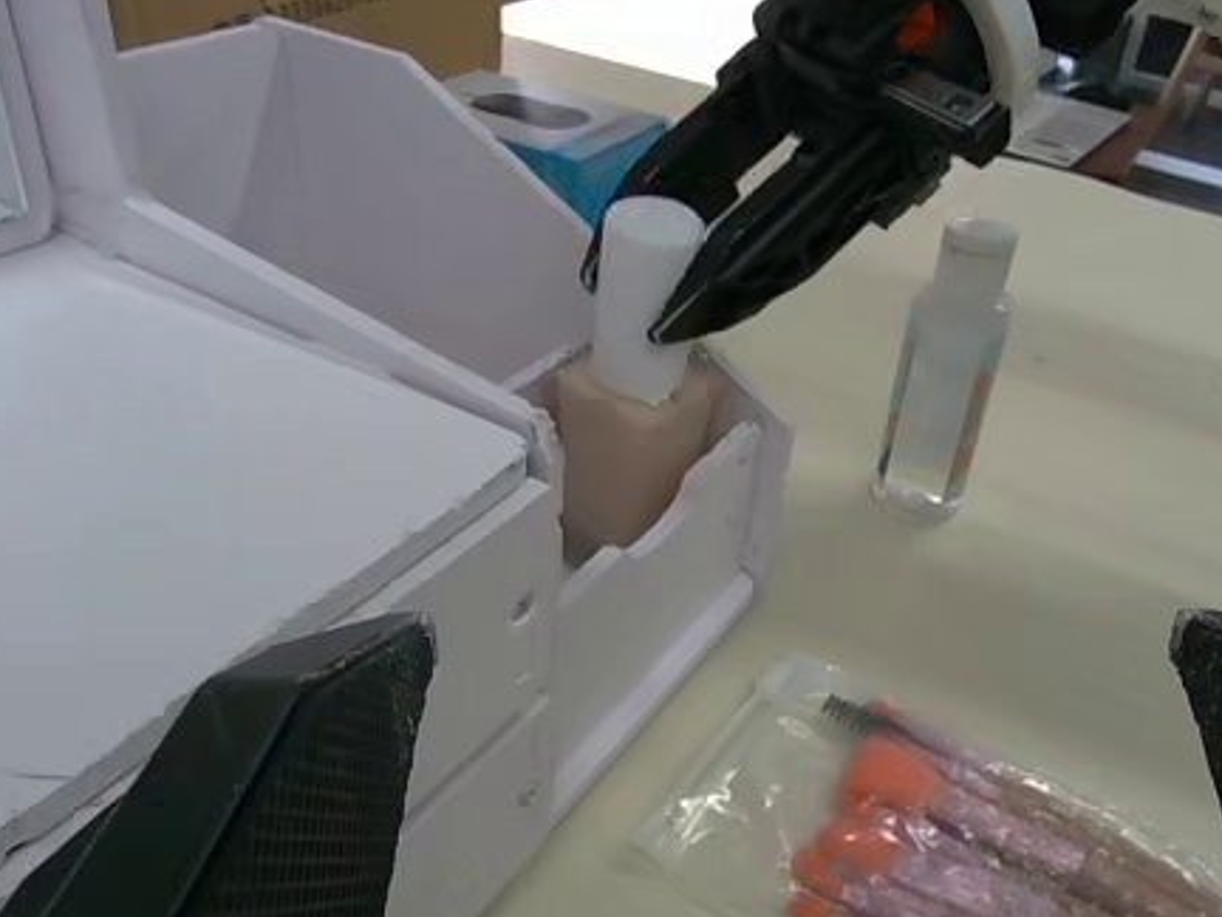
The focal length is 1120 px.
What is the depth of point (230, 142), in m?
0.317
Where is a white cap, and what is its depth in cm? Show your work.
Position in the image: (654, 236)
Edge pixels: (632, 398), (659, 199)
Size in the image = √((659 - 632)² + (398 - 199)²) = 201 px
True size ≈ 4.9 cm
Distance from the camera = focal length × true size / size in the image = 1120 × 4.9 / 201 = 27.3 cm
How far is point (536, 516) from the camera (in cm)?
19.9
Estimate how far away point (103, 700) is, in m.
0.140
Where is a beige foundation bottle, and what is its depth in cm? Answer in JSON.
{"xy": [635, 400], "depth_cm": 28.3}
